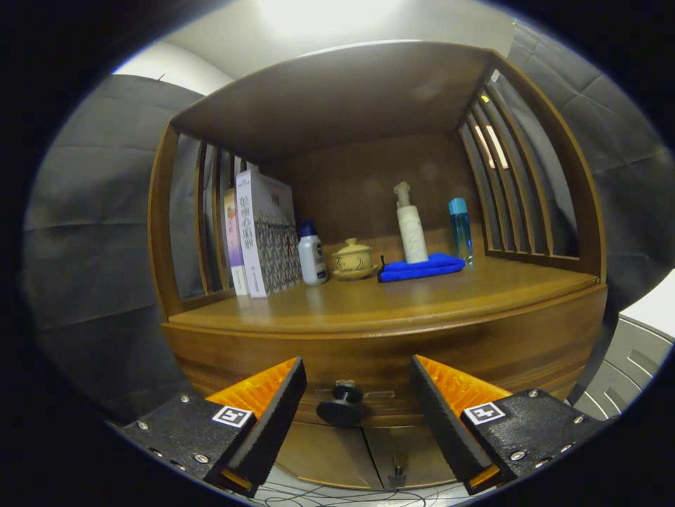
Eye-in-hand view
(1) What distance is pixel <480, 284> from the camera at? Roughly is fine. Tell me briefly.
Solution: It's roughly 23 cm from the lens.
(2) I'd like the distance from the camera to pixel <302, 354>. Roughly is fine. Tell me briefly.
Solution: Roughly 19 cm from the viewpoint.
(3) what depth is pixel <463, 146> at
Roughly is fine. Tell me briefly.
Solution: 44 cm.
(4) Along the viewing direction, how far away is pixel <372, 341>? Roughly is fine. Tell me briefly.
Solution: That's 17 cm.
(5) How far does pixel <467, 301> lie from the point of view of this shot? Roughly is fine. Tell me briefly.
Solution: It's about 19 cm away.
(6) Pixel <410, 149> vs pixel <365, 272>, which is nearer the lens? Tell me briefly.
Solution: Pixel <365, 272> is closer.
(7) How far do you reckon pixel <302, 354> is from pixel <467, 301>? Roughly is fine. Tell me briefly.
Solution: Around 16 cm.
